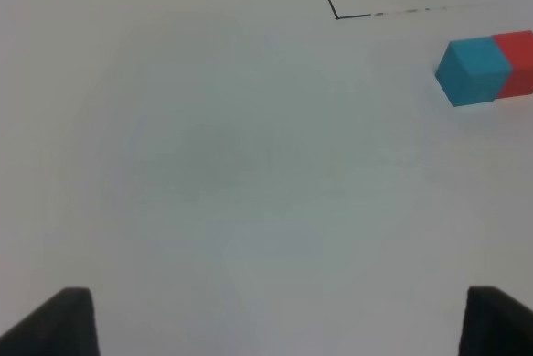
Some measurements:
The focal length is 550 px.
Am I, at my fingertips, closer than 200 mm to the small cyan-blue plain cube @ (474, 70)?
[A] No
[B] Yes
[A] No

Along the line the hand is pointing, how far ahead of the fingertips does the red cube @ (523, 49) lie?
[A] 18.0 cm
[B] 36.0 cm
[B] 36.0 cm

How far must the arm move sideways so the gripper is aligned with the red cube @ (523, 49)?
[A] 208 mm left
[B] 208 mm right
[B] 208 mm right

